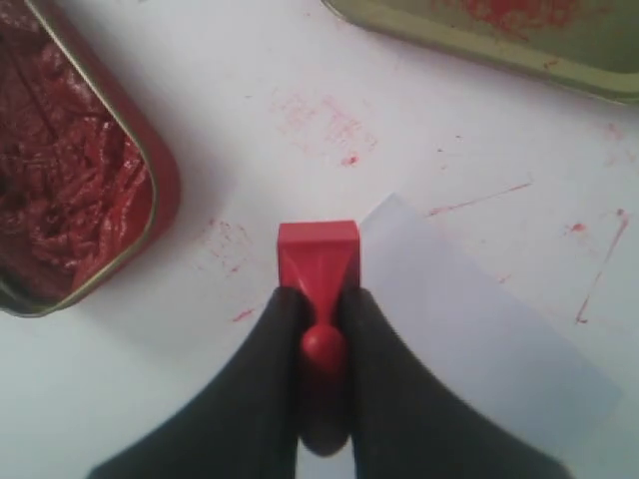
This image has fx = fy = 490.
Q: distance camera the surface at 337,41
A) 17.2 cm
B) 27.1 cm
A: A
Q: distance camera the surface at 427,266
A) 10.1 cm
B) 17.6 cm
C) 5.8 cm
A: B
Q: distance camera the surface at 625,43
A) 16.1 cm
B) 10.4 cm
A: A
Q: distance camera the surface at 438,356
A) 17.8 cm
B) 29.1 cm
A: A
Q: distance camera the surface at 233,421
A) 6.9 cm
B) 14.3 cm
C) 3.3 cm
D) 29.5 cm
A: A
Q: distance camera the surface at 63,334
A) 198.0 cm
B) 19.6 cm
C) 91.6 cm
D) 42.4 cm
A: B
